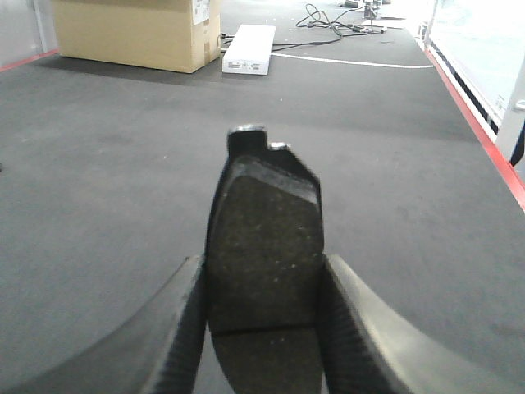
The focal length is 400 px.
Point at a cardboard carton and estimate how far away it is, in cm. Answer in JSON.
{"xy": [135, 34], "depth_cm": 120.1}
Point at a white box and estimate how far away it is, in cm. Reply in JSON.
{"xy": [248, 49], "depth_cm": 132.4}
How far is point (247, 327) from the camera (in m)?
0.119
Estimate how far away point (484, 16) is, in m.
1.133
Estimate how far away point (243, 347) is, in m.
0.121
